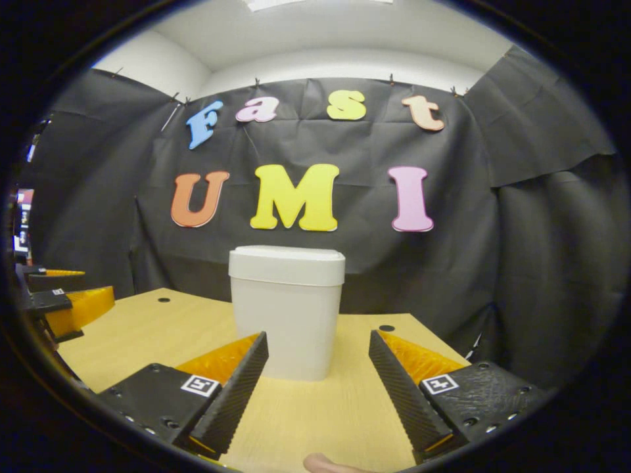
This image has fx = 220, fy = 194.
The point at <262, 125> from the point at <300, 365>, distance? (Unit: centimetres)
roughly 106.4 cm
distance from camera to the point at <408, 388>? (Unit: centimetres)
I'd estimate 6.4 cm.
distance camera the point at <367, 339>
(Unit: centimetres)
Estimated at 52.6 cm.
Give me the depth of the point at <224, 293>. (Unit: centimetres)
Somewhere near 80.5 cm.
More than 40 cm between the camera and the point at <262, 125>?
yes
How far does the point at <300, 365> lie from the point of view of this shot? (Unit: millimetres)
321 mm from the camera.
